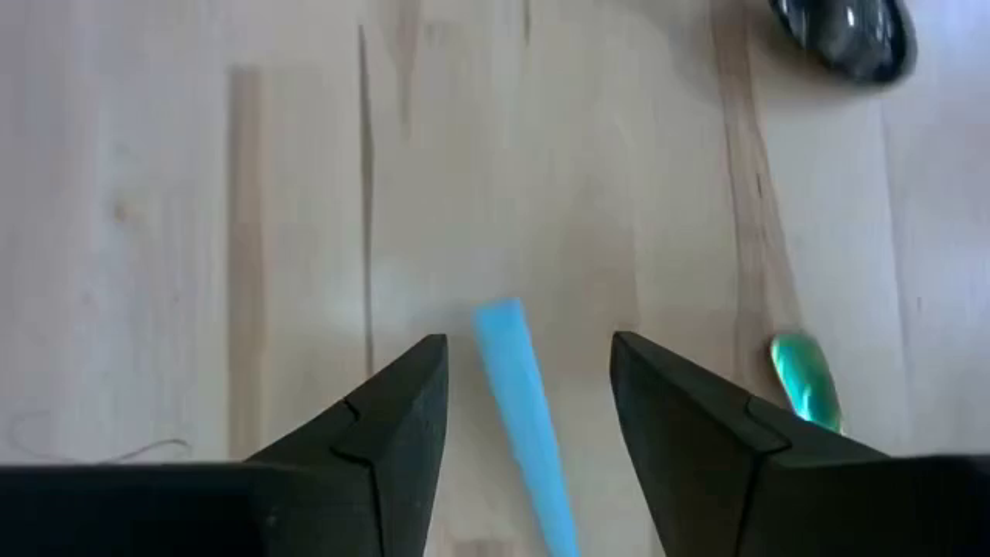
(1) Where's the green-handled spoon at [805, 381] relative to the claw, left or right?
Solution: Right.
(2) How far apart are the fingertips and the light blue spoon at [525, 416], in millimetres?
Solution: Roughly 56 millimetres.
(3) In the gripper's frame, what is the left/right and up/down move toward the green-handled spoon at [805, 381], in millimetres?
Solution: Shift 89 millimetres right and 31 millimetres down.
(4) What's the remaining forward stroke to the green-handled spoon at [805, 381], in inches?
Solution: 1.6 inches or so.
